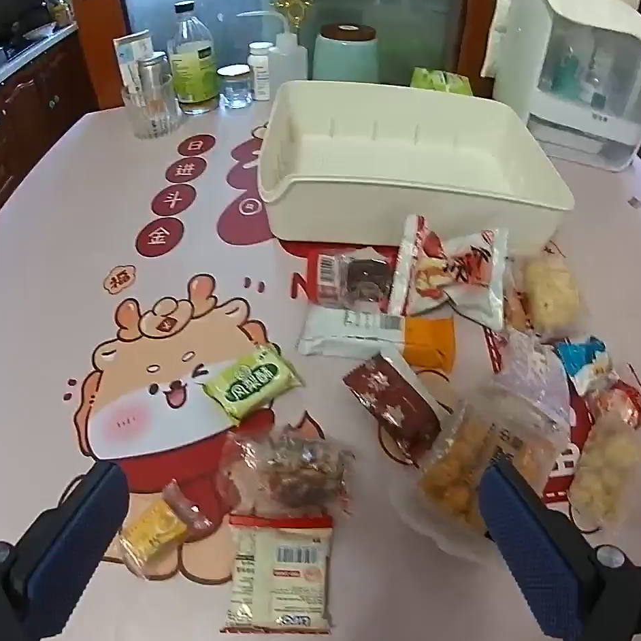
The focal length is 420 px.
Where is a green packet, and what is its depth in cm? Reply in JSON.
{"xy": [261, 375], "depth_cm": 31.3}
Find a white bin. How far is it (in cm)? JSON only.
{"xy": [352, 157], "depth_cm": 50.5}
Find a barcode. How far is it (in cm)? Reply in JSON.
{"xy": [284, 553], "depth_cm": 24.4}
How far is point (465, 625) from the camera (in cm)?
22.2
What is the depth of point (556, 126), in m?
0.484
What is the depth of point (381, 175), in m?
0.480
